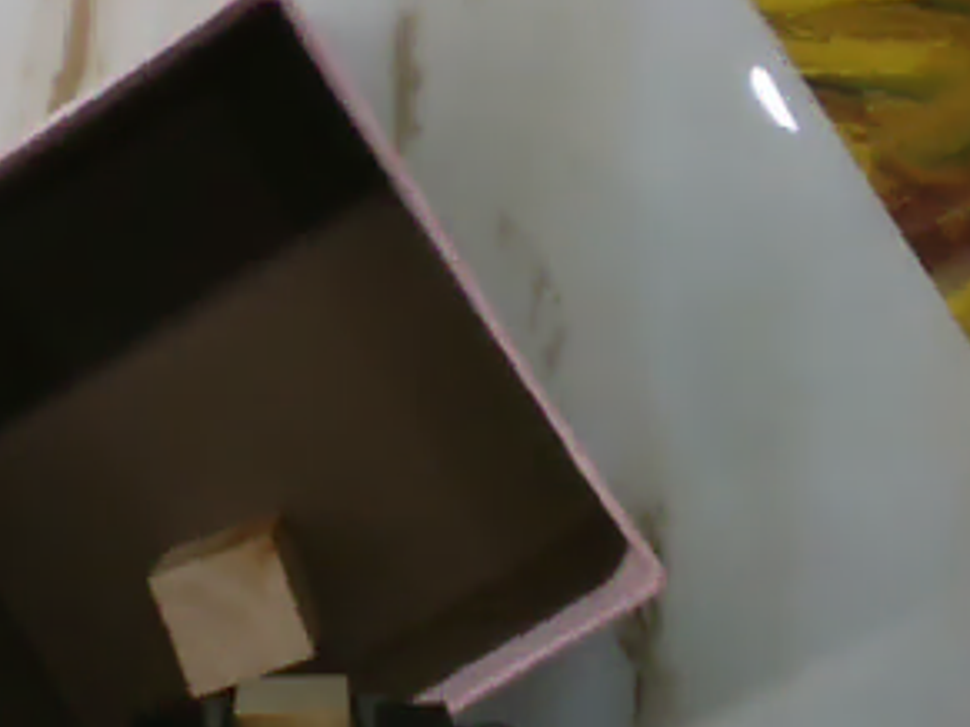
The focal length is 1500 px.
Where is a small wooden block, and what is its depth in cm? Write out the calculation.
Position in the image: (228, 591)
Edge pixels: (168, 628), (298, 585)
Size in pixels = √((298 - 168)² + (628 - 585)²) = 137 px
True size ≈ 3.1 cm
Depth = focal length · true size / size in pixels = 1500 · 3.1 / 137 = 33.9 cm
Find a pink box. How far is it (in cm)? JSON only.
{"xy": [161, 345], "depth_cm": 37.2}
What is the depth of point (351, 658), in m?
0.374
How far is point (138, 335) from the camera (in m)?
0.372
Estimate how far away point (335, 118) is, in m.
0.366
